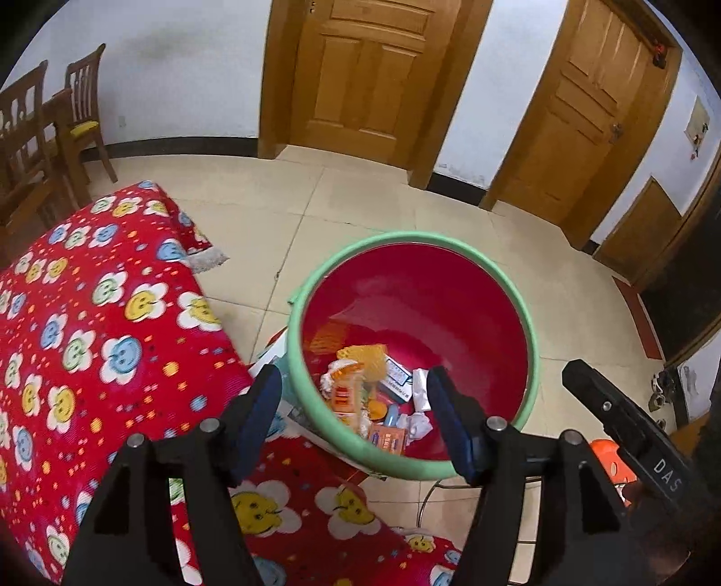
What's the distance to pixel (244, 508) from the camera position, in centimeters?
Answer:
roughly 10.5 centimeters
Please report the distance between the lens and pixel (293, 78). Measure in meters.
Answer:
roughly 1.158 meters
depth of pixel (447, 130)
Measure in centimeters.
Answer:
roughly 115.5 centimeters
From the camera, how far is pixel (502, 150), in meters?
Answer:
roughly 1.186 meters
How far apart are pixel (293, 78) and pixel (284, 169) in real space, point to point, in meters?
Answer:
roughly 0.569 meters
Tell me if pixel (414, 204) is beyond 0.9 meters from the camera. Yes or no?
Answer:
yes
